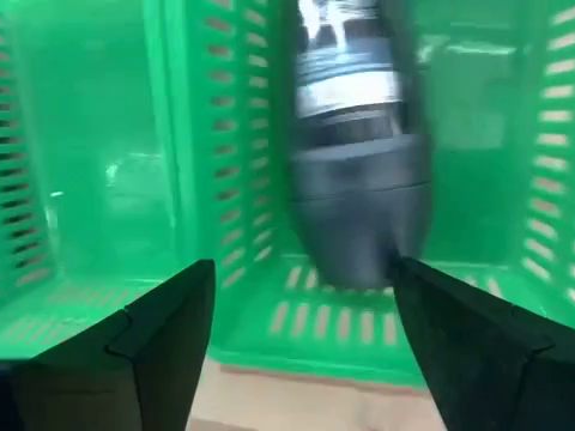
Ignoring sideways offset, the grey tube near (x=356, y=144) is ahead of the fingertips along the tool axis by 0.5 inches.
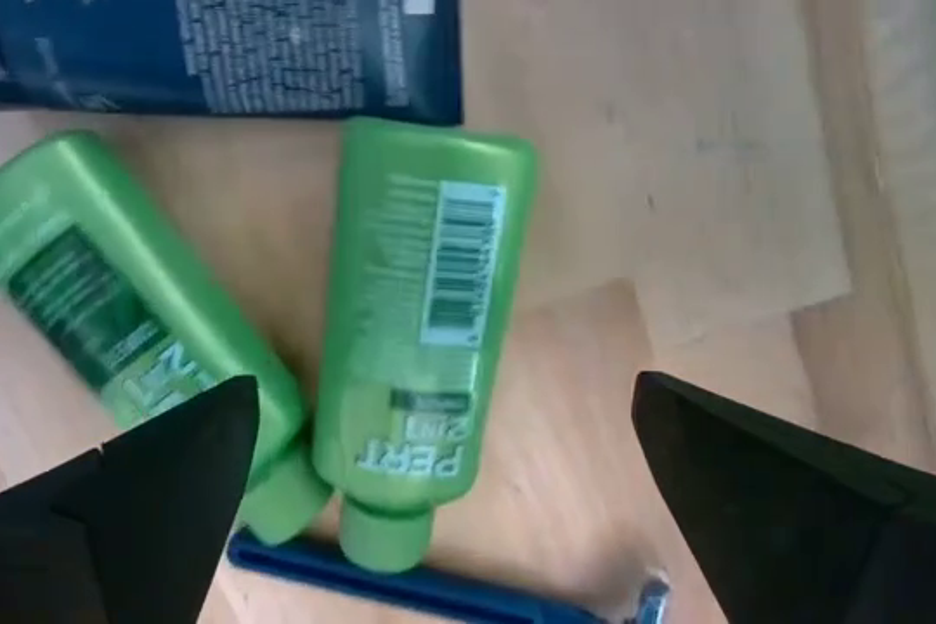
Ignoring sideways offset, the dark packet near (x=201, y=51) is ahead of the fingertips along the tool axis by 0.7 inches.
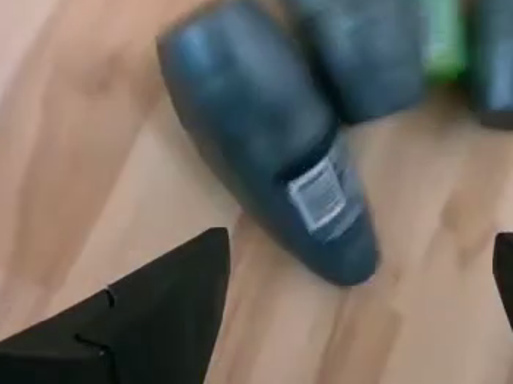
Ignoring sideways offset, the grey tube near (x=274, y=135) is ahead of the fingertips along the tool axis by 1.7 inches.
